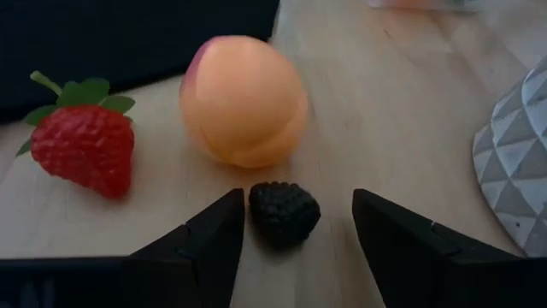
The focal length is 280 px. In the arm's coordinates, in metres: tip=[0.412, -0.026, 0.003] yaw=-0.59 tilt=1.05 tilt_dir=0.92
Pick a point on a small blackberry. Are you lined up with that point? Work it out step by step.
Small blackberry: pixel (284, 212)
Spot straight below the gripper: (300, 204)
Offset right in the picture ≈ -0.009 m
Offset up in the picture ≈ -0.011 m
Picture right, in the arm's axes = (cos(yaw), sin(yaw)) = (cos(-0.59), sin(-0.59)) = (0.831, -0.556)
Picture up, in the arm's axes = (-sin(yaw), cos(yaw)) = (0.556, 0.831)
Move = offset right · picture right + offset up · picture up = -0.009 · (0.831, -0.556) + (-0.011) · (0.556, 0.831) = (-0.014, -0.004) m
Target = tip + move = (0.412, -0.026) + (-0.014, -0.004) = (0.398, -0.030) m
Distance to move = √((-0.014)² + (-0.004)²) = 0.015 m
Lined up (within 0.02 m)? 0.015 < 0.02, so yes
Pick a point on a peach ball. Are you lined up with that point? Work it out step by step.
Peach ball: pixel (244, 99)
Spot straight below the gripper: (300, 204)
Offset right in the picture ≈ -0.025 m
Offset up in the picture ≈ 0.017 m
Picture right, in the arm's axes = (cos(yaw), sin(yaw)) = (cos(-0.59), sin(-0.59)) = (0.831, -0.556)
Picture up, in the arm's axes = (-sin(yaw), cos(yaw)) = (0.556, 0.831)
Move = offset right · picture right + offset up · picture up = -0.025 · (0.831, -0.556) + 0.017 · (0.556, 0.831) = (-0.011, 0.028) m
Target = tip + move = (0.412, -0.026) + (-0.011, 0.028) = (0.401, 0.002) m
Distance to move = √((-0.011)² + 0.028²) = 0.030 m
Lined up (within 0.02 m)? 0.030 ≥ 0.02, so no
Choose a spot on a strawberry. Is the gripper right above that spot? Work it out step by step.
Strawberry: pixel (82, 148)
Spot straight below the gripper: (300, 204)
Offset right in the picture ≈ -0.079 m
Offset up in the picture ≈ 0.006 m
Picture right, in the arm's axes = (cos(yaw), sin(yaw)) = (cos(-0.59), sin(-0.59)) = (0.831, -0.556)
Picture up, in the arm's axes = (-sin(yaw), cos(yaw)) = (0.556, 0.831)
Move = offset right · picture right + offset up · picture up = -0.079 · (0.831, -0.556) + 0.006 · (0.556, 0.831) = (-0.062, 0.049) m
Target = tip + move = (0.412, -0.026) + (-0.062, 0.049) = (0.350, 0.023) m
Distance to move = √((-0.062)² + 0.049²) = 0.079 m
Lined up (within 0.02 m)? 0.079 ≥ 0.02, so no
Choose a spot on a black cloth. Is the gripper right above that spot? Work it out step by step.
Black cloth: pixel (129, 35)
Spot straight below the gripper: (300, 204)
Offset right in the picture ≈ -0.099 m
Offset up in the picture ≈ 0.105 m
Picture right, in the arm's axes = (cos(yaw), sin(yaw)) = (cos(-0.59), sin(-0.59)) = (0.831, -0.556)
Picture up, in the arm's axes = (-sin(yaw), cos(yaw)) = (0.556, 0.831)
Move = offset right · picture right + offset up · picture up = -0.099 · (0.831, -0.556) + 0.105 · (0.556, 0.831) = (-0.024, 0.142) m
Target = tip + move = (0.412, -0.026) + (-0.024, 0.142) = (0.388, 0.116) m
Distance to move = √((-0.024)² + 0.142²) = 0.144 m
Lined up (within 0.02 m)? 0.144 ≥ 0.02, so no
